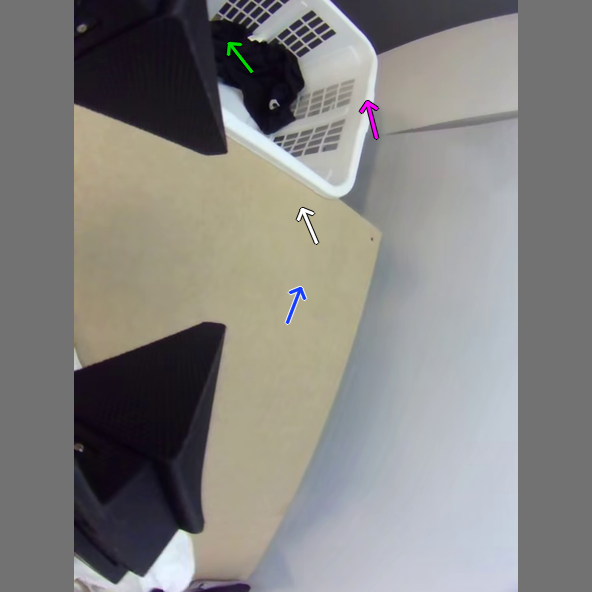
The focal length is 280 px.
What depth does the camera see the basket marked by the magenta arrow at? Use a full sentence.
The camera is separated from the basket marked by the magenta arrow by 42.1 centimetres.
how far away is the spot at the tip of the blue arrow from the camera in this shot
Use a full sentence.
The camera is separated from the spot at the tip of the blue arrow by 39.6 centimetres.
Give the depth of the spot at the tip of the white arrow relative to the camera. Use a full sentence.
Looking through the camera, the spot at the tip of the white arrow is about 37.6 centimetres away.
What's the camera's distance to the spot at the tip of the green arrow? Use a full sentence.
The spot at the tip of the green arrow appears at a camera distance of 40.5 centimetres.
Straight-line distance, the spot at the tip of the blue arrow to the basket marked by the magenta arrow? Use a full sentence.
The distance from the spot at the tip of the blue arrow to the basket marked by the magenta arrow is 36.3 centimetres.
